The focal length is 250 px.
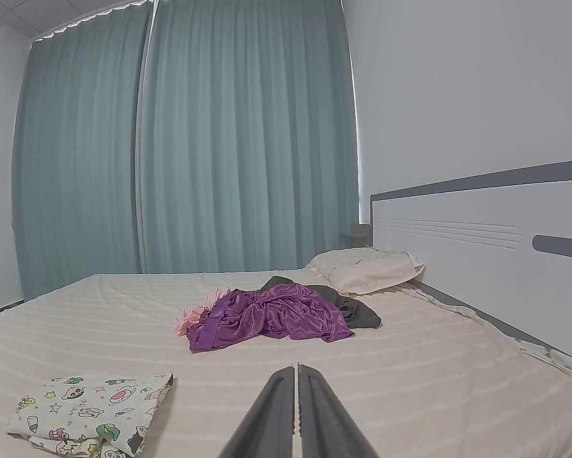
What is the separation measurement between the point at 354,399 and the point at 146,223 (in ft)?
6.31

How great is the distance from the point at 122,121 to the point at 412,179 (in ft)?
7.17

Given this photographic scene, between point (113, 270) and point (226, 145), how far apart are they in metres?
1.42

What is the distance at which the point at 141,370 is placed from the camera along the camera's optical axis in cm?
50.5

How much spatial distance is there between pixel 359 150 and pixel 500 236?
1.43 m

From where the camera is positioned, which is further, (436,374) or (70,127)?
(70,127)

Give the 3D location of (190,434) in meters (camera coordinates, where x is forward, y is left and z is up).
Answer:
(0.327, 0.162, -0.341)

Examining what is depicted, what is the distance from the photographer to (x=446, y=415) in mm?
324

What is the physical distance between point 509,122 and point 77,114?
2.89 m

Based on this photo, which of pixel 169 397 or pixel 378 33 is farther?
pixel 378 33

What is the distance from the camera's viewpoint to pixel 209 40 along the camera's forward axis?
1.80 m

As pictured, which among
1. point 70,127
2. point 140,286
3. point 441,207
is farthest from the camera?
point 70,127

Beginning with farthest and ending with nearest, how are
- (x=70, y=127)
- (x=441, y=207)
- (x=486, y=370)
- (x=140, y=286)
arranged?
(x=70, y=127) > (x=140, y=286) > (x=441, y=207) > (x=486, y=370)

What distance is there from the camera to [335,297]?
836 millimetres

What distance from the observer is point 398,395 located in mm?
400

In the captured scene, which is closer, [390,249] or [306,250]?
[390,249]

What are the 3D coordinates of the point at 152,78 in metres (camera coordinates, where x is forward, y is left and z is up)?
(1.781, 1.114, 1.264)

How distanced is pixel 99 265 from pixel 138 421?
210.7cm

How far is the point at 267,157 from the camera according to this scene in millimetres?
1876

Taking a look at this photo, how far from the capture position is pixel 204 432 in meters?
0.34

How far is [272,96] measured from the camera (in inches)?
72.67

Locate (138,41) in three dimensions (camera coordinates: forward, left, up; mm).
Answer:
(1736, 1302, 1671)

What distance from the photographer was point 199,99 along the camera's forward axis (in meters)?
1.82
